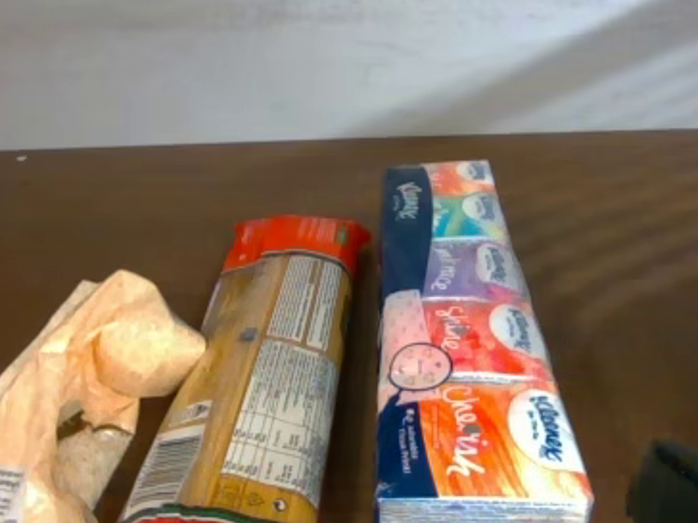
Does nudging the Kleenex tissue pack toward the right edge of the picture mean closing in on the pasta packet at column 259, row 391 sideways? no
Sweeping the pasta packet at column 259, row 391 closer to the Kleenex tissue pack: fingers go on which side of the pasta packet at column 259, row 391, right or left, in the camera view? left
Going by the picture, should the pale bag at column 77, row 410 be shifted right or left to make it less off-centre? right
